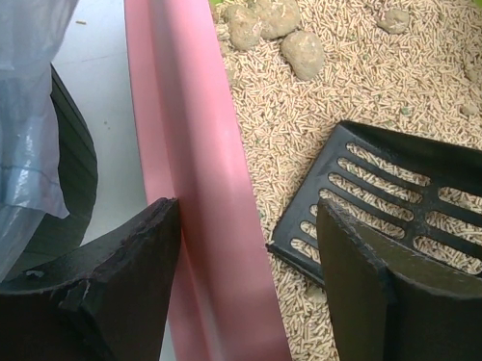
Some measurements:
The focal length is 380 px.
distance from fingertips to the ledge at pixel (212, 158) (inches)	2.0
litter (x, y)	(270, 191)
